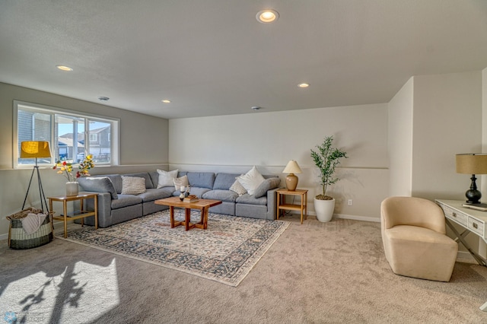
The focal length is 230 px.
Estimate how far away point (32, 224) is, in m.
3.141
